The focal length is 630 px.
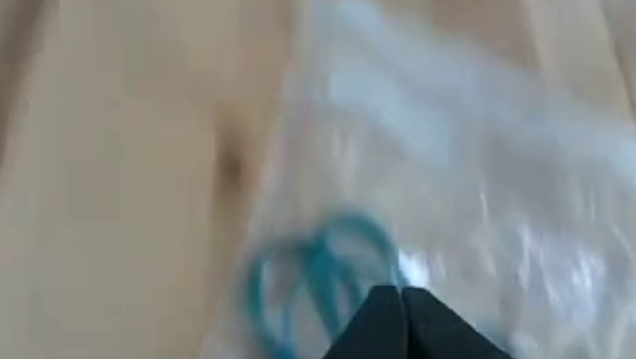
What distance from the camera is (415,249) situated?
17.4 cm

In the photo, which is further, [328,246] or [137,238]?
[328,246]

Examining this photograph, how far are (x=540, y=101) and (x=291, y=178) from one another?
0.118 m

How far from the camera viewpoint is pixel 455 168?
0.196 m

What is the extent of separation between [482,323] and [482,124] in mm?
72

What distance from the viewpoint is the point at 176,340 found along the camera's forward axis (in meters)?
0.133

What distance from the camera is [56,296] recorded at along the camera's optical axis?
0.414 ft

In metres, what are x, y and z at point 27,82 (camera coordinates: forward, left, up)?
(0.145, 0.066, 0.022)

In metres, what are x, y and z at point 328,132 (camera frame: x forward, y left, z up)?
(0.179, -0.003, 0.013)

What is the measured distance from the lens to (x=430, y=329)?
0.083 meters

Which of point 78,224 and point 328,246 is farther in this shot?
point 328,246

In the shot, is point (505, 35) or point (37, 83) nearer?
point (37, 83)

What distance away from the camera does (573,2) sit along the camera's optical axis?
0.918ft

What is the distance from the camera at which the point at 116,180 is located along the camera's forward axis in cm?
14.4

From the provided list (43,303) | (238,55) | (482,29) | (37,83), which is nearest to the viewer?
(43,303)

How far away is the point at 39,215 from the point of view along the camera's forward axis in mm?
132

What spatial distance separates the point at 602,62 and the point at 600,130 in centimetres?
4.1

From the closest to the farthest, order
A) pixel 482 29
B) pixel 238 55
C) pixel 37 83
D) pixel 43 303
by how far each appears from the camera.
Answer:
pixel 43 303
pixel 37 83
pixel 238 55
pixel 482 29

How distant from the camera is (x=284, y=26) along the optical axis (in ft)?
0.625

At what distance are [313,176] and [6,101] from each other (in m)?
0.075

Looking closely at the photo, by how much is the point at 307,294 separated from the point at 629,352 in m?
0.115

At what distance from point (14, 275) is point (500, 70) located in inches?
6.94

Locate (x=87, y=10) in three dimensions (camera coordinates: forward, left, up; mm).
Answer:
(161, 58, 42)
